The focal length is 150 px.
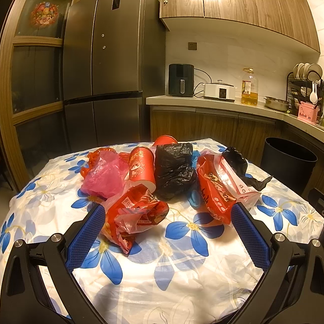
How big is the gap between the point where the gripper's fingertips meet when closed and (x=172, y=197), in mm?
173

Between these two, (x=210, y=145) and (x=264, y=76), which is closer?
(x=210, y=145)

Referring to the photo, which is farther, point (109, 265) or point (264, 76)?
point (264, 76)

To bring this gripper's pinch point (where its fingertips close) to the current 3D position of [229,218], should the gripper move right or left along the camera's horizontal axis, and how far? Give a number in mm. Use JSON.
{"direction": "right", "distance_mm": 93}

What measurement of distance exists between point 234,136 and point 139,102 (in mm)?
677

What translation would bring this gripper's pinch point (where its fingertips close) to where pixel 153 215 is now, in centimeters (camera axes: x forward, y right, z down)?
(7.5, -1.6, 3.9)

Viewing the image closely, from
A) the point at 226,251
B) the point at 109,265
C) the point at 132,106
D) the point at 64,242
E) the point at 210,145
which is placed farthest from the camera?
the point at 132,106

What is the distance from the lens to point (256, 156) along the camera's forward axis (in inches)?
38.74

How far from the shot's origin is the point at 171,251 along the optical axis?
0.19 m

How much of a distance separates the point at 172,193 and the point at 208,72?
1422mm

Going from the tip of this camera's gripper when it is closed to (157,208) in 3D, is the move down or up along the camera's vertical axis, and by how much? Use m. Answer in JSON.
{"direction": "down", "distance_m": 0.025}

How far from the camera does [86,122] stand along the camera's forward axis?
1.05 meters

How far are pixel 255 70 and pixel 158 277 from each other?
1.72m

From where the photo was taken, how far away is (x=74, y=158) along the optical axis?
48.4 centimetres

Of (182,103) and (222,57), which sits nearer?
(182,103)

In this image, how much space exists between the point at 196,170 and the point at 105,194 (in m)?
0.17

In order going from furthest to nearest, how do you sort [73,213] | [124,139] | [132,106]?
1. [124,139]
2. [132,106]
3. [73,213]

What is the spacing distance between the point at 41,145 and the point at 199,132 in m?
1.26

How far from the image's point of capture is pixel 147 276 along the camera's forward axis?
0.15 metres

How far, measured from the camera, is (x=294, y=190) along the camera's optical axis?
35.5 cm

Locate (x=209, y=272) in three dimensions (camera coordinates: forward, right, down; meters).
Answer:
(0.162, 0.063, 0.148)

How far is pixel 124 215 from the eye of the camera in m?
0.19

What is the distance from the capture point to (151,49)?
926mm

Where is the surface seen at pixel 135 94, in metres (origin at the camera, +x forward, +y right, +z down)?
(0.896, -0.170, -0.423)

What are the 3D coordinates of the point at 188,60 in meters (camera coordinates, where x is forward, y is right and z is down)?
(1.268, 0.253, -0.996)

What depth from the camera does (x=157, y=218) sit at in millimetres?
213

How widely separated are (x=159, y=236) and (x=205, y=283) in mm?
100
